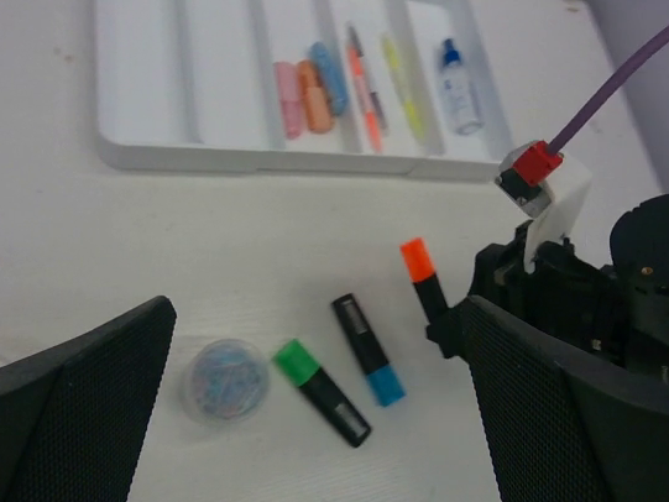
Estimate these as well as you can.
For the spot at pixel [20, 34] versus the spot at pixel [241, 391], the deeper object is the spot at pixel [20, 34].
The straight-line distance between the spot at pixel [644, 71] and the spot at pixel [20, 34] is 873 mm.
Looking through the camera, the spot at pixel [24, 47] is about 413 mm away.
In camera coordinates, the spot at pixel [423, 210] has a depth of 527 mm.
A straight line from the spot at pixel [196, 451] to the spot at pixel [241, 391] would be 66 mm long.
Weighing the spot at pixel [196, 451] against the spot at pixel [644, 71] for camera distance, the nearer is the spot at pixel [196, 451].
The spot at pixel [605, 5] sits 844 mm from the camera.
